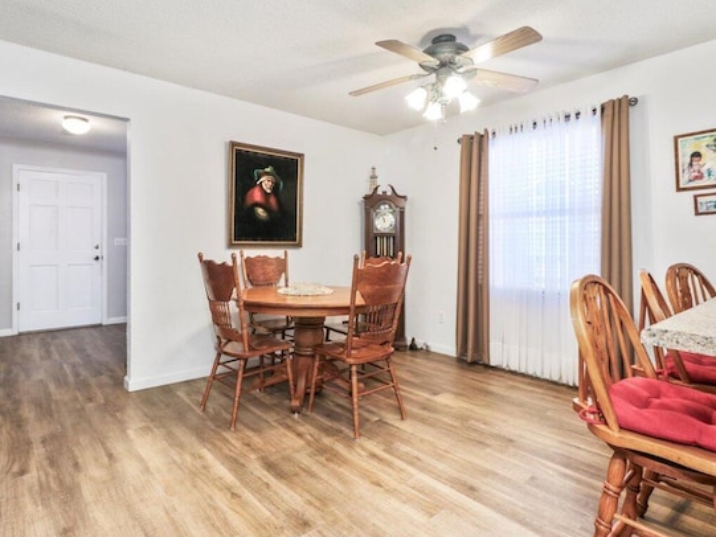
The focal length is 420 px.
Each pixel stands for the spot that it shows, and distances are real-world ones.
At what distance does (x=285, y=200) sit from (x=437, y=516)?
9.56ft

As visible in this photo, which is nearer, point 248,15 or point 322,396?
point 248,15

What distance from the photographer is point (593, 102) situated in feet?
10.4

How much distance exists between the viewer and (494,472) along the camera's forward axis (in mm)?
2017

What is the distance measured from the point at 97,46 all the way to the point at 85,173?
3.23 meters

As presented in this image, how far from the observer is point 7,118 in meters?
3.87

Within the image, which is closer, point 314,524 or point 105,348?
point 314,524

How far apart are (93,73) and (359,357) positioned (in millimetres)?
2664

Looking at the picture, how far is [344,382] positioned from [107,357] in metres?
2.44

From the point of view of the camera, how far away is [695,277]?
224 cm

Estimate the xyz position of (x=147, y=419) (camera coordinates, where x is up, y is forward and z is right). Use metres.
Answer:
(-0.93, 2.52, -1.29)

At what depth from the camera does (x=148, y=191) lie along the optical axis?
3105mm

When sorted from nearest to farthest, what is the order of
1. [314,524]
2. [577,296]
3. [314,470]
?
[577,296], [314,524], [314,470]

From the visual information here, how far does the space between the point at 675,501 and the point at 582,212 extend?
6.57 ft

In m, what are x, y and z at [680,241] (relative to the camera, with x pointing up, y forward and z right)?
(0.18, 2.82, 2.08)

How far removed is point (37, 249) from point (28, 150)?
1.18m

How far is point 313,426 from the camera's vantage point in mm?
2487

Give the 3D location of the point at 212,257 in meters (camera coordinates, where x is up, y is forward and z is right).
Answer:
(0.09, 3.47, -1.23)

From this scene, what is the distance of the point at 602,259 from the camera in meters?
3.07

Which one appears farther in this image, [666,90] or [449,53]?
[666,90]

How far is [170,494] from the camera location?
1.77 meters

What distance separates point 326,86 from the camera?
10.8ft

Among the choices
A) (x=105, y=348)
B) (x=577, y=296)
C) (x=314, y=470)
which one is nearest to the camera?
(x=577, y=296)
